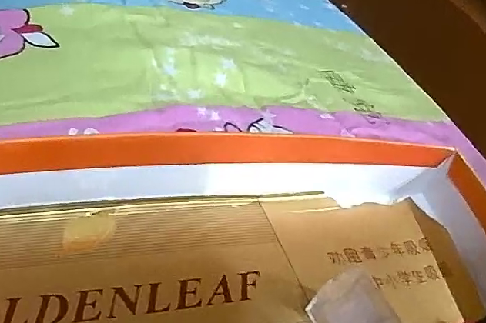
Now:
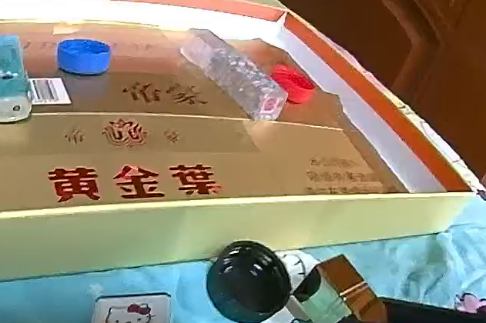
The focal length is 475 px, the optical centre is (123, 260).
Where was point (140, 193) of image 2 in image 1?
out of view
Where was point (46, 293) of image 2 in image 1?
out of view
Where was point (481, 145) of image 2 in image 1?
out of view
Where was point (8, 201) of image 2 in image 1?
out of view
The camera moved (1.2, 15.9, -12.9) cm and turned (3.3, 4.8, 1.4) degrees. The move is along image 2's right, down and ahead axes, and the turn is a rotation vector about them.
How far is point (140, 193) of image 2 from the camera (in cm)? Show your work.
In image 1: out of view, so can't triangulate
Depth by eye ≈ 19.6 cm
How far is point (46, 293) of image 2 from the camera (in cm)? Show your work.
In image 1: out of view, so can't triangulate
Depth by eye ≈ 15.7 cm
